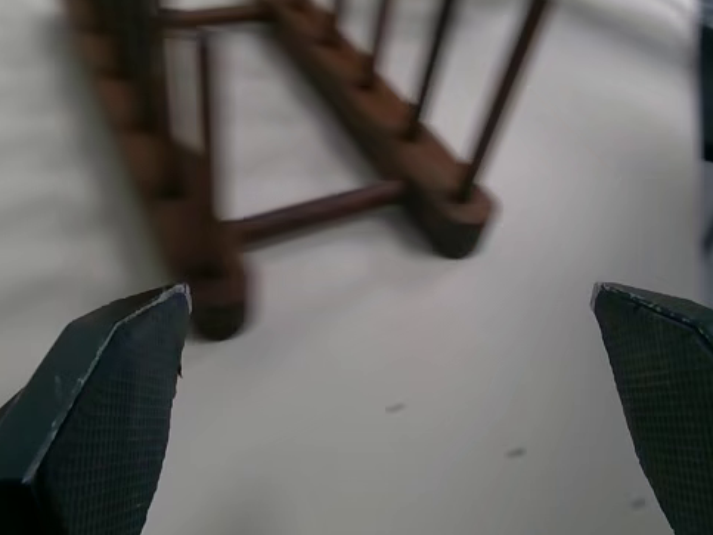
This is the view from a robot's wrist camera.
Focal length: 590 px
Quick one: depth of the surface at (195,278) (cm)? Approximately 18.0 centimetres.
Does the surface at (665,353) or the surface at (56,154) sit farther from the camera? The surface at (56,154).
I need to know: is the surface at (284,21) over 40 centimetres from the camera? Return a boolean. False
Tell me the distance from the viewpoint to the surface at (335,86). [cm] Approximately 26.8 centimetres.
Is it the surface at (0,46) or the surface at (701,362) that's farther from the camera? The surface at (0,46).
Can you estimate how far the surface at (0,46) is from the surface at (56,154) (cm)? Approximately 8.8 centimetres.
